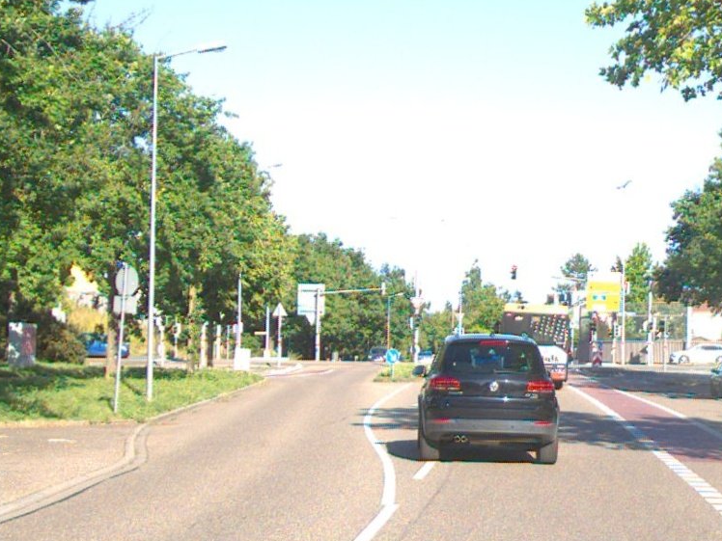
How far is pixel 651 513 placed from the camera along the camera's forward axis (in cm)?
1456

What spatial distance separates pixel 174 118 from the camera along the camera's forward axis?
45612mm

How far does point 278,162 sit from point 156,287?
2718 centimetres

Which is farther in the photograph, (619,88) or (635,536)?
(619,88)

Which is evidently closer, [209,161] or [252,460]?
[252,460]

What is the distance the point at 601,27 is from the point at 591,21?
0.15 m

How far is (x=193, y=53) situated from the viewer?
40.2 m

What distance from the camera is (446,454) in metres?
21.9

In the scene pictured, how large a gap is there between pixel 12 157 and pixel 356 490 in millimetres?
17126

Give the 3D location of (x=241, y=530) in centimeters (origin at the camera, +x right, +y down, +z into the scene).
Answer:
(-98, 209, 1326)

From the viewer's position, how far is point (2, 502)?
15.5m

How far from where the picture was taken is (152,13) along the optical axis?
934 inches

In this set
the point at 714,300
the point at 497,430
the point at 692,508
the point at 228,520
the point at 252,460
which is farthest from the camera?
the point at 714,300

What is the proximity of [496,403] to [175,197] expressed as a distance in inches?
1019

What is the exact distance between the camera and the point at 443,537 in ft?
41.6

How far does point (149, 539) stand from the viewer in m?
12.8

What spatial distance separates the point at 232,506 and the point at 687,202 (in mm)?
59424

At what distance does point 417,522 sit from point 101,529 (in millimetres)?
2663

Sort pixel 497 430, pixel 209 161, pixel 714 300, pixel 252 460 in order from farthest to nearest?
pixel 714 300, pixel 209 161, pixel 252 460, pixel 497 430

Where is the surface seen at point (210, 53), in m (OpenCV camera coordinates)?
(-3.69, -5.19, 40.43)

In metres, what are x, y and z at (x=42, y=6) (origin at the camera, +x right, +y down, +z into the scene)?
(-4.32, -3.46, 22.57)

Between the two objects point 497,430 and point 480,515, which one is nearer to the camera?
point 480,515

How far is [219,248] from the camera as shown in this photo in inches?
1981
